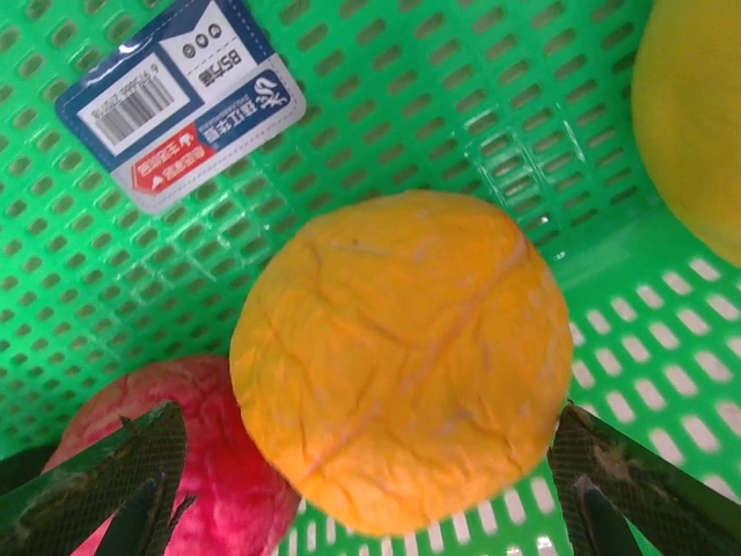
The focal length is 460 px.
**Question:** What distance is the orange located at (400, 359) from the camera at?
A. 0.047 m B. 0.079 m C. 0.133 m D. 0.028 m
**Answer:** B

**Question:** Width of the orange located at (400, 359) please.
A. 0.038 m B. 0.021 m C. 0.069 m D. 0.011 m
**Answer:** C

